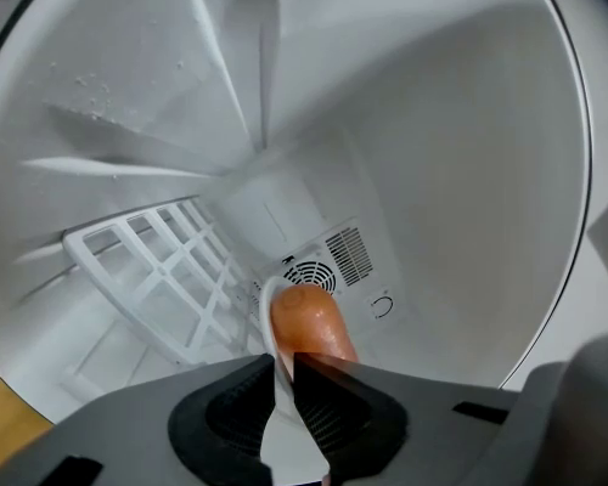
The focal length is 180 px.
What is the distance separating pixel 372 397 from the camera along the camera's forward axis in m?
0.053

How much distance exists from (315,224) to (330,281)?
0.258 ft

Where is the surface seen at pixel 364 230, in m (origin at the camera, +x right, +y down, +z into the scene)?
(0.078, -0.017, 0.237)

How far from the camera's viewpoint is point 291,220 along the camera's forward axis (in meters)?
0.215

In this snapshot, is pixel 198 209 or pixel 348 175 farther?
pixel 348 175

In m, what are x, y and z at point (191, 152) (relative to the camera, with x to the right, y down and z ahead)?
(-0.045, -0.039, 0.064)

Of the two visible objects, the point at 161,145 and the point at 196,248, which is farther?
the point at 196,248

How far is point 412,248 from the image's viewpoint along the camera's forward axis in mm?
205

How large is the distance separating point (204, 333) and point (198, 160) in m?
0.087

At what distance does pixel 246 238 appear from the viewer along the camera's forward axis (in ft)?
0.693

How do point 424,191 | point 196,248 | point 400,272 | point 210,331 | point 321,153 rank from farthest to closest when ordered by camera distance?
1. point 400,272
2. point 321,153
3. point 424,191
4. point 196,248
5. point 210,331

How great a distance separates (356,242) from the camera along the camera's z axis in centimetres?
24.0

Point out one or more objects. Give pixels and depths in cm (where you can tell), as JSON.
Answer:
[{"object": "orange sausage", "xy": [314, 323], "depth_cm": 10.9}, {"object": "white wire shelf", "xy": [167, 271]}, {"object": "white plate", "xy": [287, 438]}]

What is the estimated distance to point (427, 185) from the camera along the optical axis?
134mm

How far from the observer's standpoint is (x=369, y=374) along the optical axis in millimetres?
70

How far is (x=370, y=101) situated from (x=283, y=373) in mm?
212

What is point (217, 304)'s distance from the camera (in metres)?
0.105

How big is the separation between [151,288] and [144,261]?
0.014 metres
